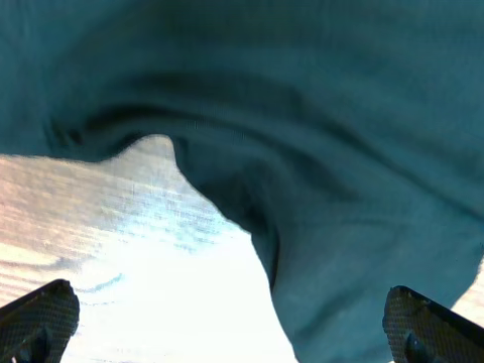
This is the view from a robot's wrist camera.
(1) Sideways distance, fingertips to the black garment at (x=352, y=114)? Measure in centimeters. Round it.
Solution: right 6
